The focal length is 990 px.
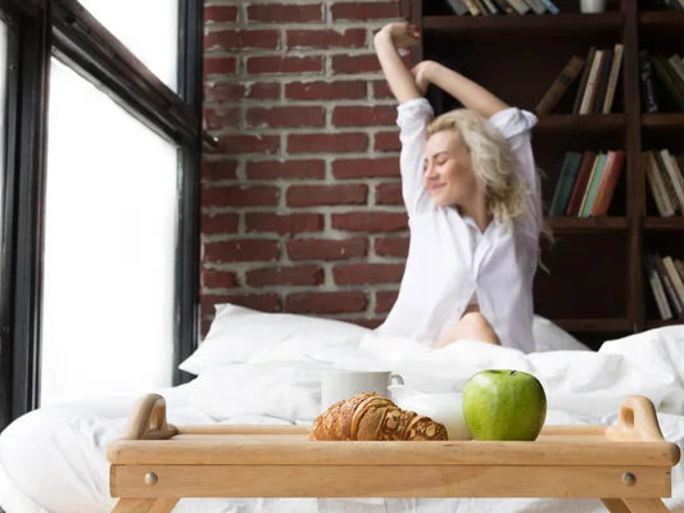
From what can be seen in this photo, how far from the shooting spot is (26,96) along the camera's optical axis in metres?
1.83

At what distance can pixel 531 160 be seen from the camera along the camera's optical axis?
113 inches

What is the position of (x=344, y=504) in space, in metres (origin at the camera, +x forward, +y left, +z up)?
(1.30, 0.00, -0.33)

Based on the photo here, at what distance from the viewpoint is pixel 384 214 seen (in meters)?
3.12

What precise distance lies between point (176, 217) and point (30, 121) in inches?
48.1

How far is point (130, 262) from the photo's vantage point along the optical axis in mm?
2541

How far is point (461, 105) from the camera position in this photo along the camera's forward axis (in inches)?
126

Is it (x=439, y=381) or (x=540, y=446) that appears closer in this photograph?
(x=540, y=446)

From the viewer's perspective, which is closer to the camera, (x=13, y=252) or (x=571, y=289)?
(x=13, y=252)

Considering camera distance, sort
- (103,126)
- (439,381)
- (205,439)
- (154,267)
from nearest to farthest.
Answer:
1. (205,439)
2. (439,381)
3. (103,126)
4. (154,267)

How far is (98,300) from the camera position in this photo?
2267mm

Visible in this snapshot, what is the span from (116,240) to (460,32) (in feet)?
4.41

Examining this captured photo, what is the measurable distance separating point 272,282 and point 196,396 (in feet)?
4.88

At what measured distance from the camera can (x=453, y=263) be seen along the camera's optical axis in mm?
2755

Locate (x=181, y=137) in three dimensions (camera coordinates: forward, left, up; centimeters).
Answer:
(298, 48, 36)

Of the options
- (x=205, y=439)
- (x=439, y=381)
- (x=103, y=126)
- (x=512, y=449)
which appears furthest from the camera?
(x=103, y=126)

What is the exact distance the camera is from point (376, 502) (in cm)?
130

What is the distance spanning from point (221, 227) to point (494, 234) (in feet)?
2.95

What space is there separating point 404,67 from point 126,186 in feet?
2.95

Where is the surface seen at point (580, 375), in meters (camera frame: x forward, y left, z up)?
(1.63, -0.39, -0.20)

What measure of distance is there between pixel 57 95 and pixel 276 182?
1.17 meters

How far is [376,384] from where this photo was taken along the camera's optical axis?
133cm

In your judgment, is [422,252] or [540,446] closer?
[540,446]
